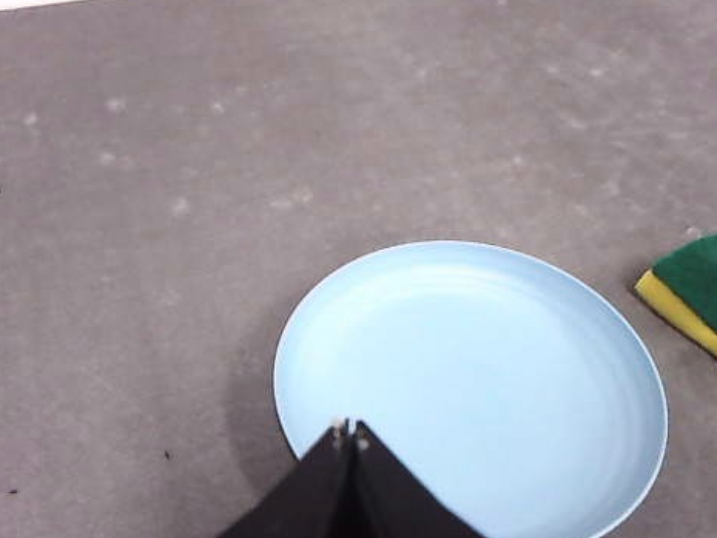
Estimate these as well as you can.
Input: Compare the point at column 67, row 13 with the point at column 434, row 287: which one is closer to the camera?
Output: Between the point at column 67, row 13 and the point at column 434, row 287, the one closer to the camera is the point at column 434, row 287.
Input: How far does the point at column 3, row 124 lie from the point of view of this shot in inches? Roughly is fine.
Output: In this image, the depth of the point at column 3, row 124 is roughly 22 in.
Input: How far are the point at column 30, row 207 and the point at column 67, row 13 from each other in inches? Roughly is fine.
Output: distance from the point at column 30, row 207 to the point at column 67, row 13 is roughly 12 in
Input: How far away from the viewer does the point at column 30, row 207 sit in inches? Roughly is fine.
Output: Along the camera's viewing axis, the point at column 30, row 207 is 19 in out.
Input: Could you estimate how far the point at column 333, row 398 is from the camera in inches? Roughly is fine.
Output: In this image, the depth of the point at column 333, row 398 is roughly 15 in.
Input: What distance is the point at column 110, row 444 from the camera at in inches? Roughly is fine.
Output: The depth of the point at column 110, row 444 is 14 in.
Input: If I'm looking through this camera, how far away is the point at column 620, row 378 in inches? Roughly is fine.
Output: The camera is separated from the point at column 620, row 378 by 15 in.
